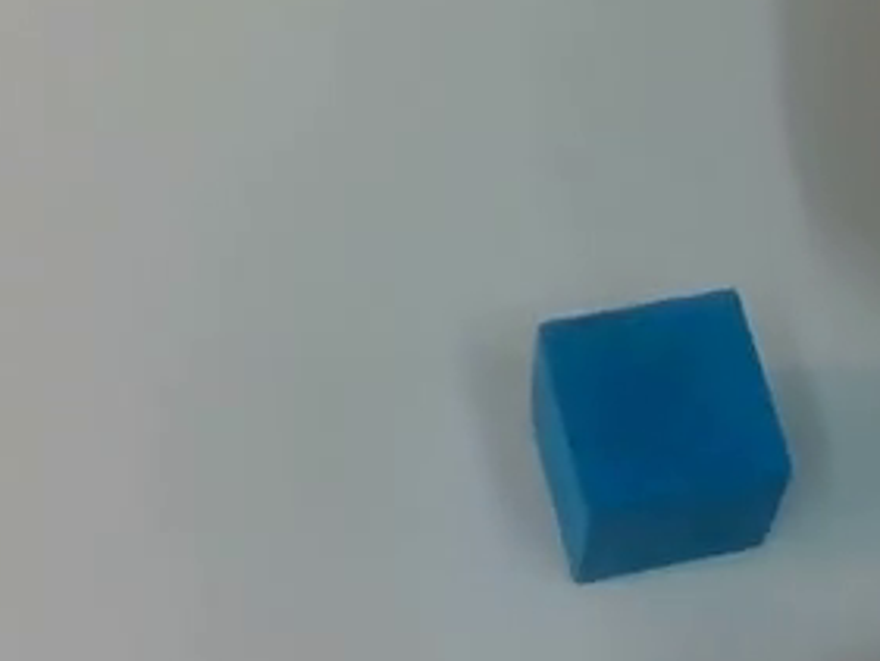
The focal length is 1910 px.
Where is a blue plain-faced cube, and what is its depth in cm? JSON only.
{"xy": [656, 433], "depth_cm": 43.8}
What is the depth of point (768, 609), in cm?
47.3
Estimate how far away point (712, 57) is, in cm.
54.7
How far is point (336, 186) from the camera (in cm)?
51.2
